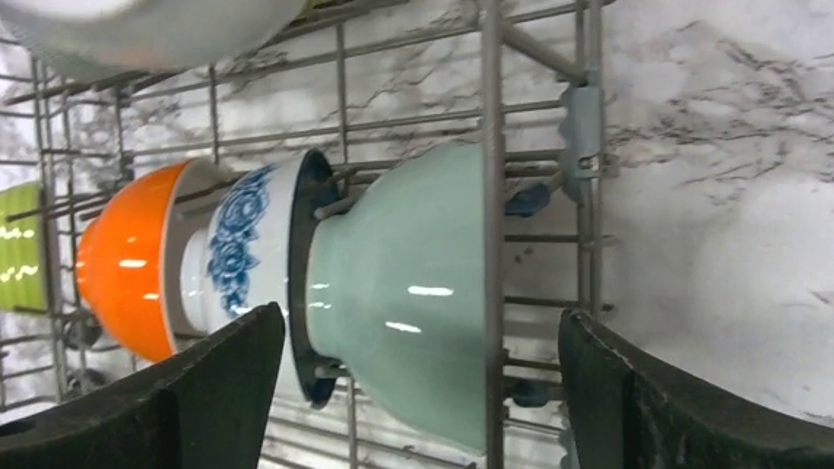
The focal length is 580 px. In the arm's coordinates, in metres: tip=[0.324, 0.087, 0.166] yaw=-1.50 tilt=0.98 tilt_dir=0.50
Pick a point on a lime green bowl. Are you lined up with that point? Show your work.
Lime green bowl: at (8, 275)
Where the gripper would land, going straight down: (461, 311)
Gap right in the picture ≈ -0.380 m
Gap up in the picture ≈ 0.002 m
Picture right, in the arm's axes = (cos(yaw), sin(yaw)) = (cos(-1.50), sin(-1.50)) = (0.071, -0.997)
Picture up, in the arm's axes = (-sin(yaw), cos(yaw)) = (0.997, 0.071)
Move = gap right * picture right + gap up * picture up = -0.380 * (0.071, -0.997) + 0.002 * (0.997, 0.071) = (-0.025, 0.379) m
Goal = tip + move = (0.324, 0.087) + (-0.025, 0.379) = (0.299, 0.466) m
Distance to move = sqrt((-0.025)^2 + 0.379^2) = 0.380 m
Lined up (within 0.02 m)? 0.380 >= 0.02, so no
